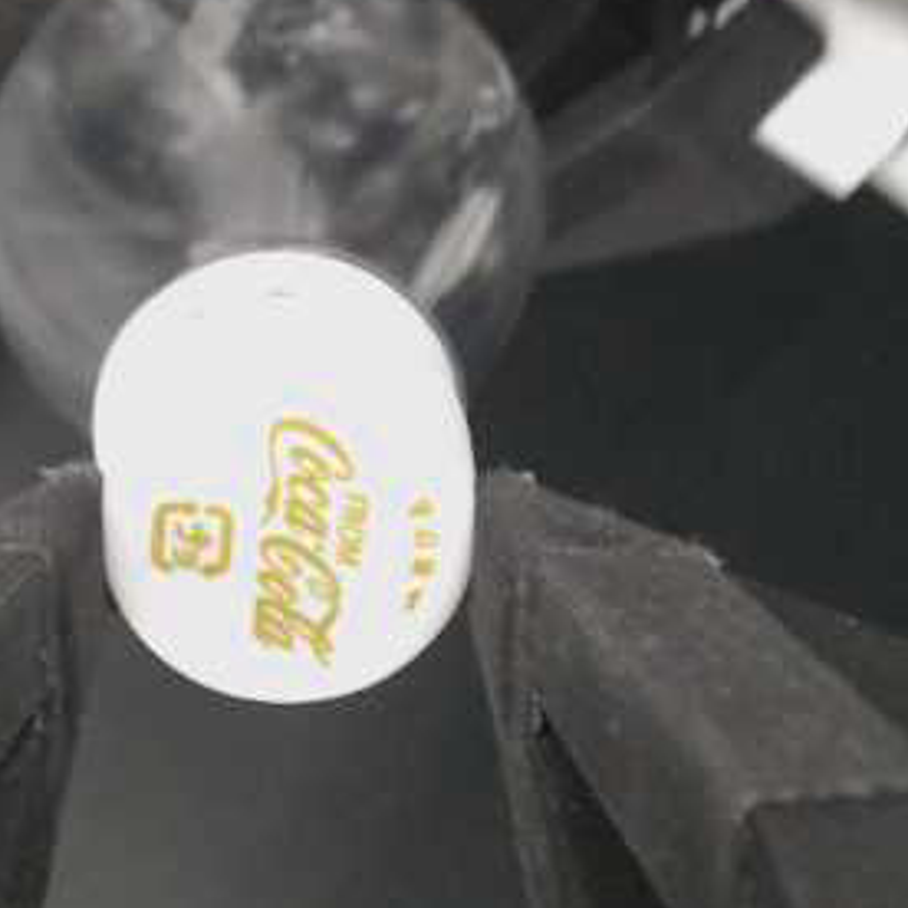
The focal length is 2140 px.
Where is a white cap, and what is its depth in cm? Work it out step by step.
Position in the image: (277, 416)
Endpoints: (263, 251), (308, 702)
Apparent span = √((308 - 263)² + (702 - 251)²) = 453 px
True span ≈ 3.6 cm
Distance = focal length × true span / apparent span = 2140 × 3.6 / 453 = 17.0 cm
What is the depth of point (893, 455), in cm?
38.4
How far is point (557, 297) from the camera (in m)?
0.370
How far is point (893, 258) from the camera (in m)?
0.370
